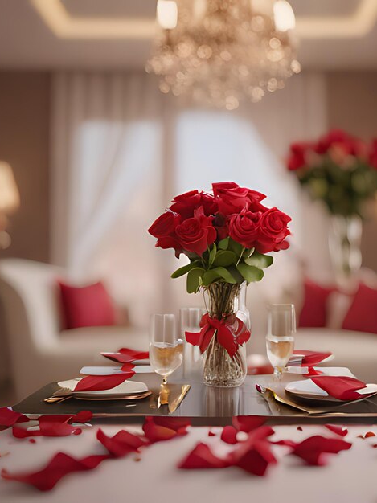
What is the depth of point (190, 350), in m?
1.754
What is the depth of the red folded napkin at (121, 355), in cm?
180.2
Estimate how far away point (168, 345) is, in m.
1.395
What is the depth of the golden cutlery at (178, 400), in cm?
133.6
